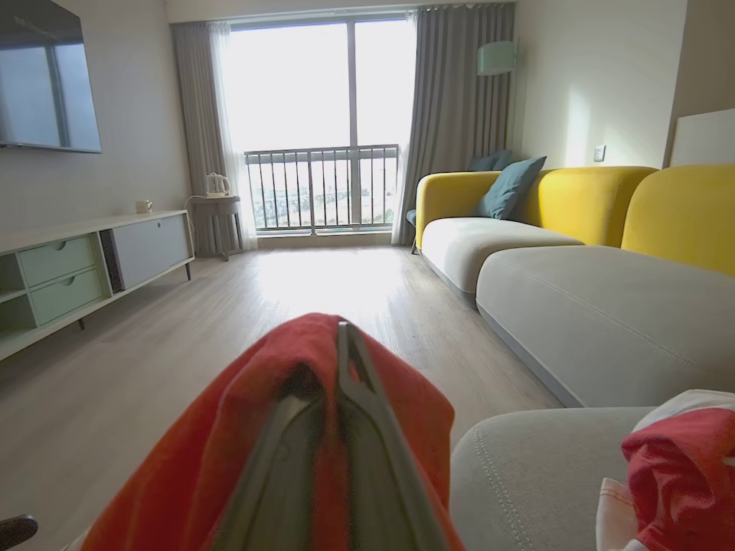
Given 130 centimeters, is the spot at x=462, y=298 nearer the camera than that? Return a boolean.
false

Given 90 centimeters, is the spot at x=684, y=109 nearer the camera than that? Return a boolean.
false

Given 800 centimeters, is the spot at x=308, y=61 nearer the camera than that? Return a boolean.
true

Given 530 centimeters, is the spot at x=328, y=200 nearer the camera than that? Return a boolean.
true

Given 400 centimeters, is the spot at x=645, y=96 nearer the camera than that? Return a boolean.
true

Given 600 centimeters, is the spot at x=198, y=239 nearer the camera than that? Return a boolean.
true

